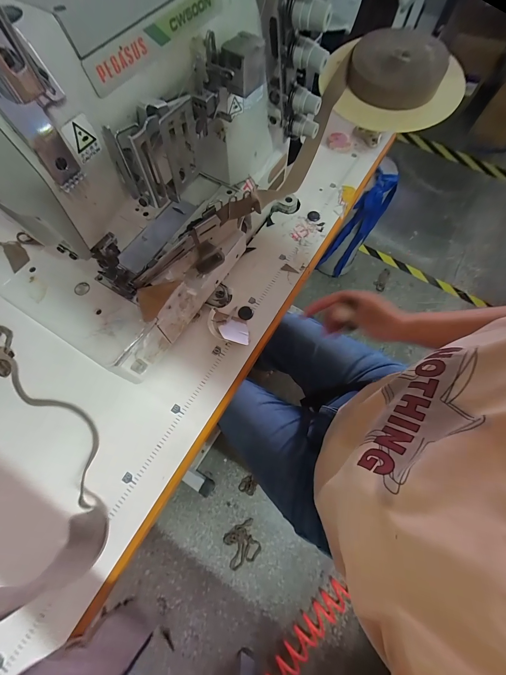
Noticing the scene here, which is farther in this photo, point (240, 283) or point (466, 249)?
point (466, 249)

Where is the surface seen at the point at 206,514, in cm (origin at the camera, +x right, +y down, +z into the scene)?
(-17.0, 65.2, 100.3)

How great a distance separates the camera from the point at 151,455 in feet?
1.19

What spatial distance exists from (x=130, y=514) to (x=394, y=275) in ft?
5.04

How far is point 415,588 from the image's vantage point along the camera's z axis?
0.17m

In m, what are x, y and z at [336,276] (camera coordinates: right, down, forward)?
(0.436, -0.318, 1.416)

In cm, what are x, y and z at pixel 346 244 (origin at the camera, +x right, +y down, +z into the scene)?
(41.5, -41.0, 120.7)

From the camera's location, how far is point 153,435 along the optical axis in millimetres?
369

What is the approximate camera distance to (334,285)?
1413mm

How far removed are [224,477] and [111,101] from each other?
3.608ft

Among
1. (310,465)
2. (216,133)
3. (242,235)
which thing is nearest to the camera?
(216,133)

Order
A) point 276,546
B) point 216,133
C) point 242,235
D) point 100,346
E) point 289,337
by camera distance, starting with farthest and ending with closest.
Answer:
point 276,546, point 289,337, point 242,235, point 216,133, point 100,346

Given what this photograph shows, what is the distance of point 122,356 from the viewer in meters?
0.30

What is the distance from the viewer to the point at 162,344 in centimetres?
37.0

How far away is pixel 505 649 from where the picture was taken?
0.406ft

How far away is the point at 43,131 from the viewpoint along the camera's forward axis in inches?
6.33

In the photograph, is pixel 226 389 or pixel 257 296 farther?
pixel 257 296

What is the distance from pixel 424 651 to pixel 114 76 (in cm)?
39.1

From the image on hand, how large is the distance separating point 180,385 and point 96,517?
181 millimetres

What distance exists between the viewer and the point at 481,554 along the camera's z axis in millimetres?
153

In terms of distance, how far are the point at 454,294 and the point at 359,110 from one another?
122.0 cm

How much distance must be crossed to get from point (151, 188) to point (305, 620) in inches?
49.69

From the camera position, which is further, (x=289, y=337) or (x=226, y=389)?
(x=289, y=337)
